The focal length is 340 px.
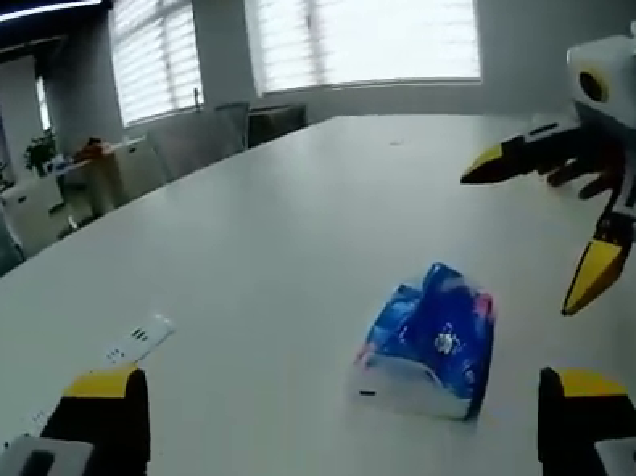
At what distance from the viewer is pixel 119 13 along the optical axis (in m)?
3.131

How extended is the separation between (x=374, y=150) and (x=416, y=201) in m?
0.436

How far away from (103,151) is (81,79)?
2.795m

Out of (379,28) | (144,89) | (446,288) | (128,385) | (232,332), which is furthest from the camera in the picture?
(144,89)

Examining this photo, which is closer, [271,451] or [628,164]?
[628,164]

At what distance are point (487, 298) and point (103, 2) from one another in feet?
17.130

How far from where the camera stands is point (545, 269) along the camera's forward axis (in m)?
0.348

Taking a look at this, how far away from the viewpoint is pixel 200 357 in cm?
31.9

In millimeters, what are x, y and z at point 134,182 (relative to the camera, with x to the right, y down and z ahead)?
(-1771, -497, 2905)

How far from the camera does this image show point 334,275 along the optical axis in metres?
0.422

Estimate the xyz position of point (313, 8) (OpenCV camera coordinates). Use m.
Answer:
(-0.074, -1.649, 2.069)

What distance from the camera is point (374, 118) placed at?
1.603 metres

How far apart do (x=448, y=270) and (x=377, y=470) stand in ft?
0.617

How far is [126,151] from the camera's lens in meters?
2.778

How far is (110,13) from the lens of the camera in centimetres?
319.1

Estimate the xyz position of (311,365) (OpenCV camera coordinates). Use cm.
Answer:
(-0.8, 11.6, 29.4)

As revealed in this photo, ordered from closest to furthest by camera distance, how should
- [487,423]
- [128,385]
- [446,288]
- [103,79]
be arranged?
[128,385] → [487,423] → [446,288] → [103,79]

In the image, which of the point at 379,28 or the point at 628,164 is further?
the point at 379,28

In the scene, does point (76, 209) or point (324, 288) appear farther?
point (76, 209)

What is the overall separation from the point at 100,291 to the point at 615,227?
0.616m

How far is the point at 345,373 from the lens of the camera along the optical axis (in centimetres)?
28.0

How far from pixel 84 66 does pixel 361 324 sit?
18.893ft

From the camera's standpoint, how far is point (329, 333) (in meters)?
0.330
